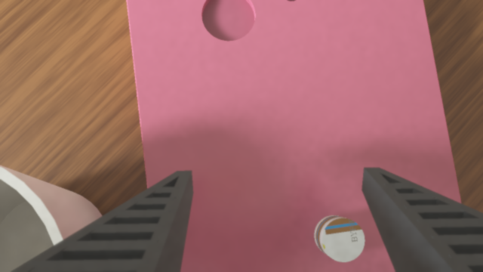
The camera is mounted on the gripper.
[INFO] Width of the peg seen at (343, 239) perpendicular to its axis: 17 millimetres
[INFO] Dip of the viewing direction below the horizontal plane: 83°
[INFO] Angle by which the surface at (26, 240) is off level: 0°
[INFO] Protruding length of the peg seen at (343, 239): 15 millimetres
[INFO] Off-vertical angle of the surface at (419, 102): 90°
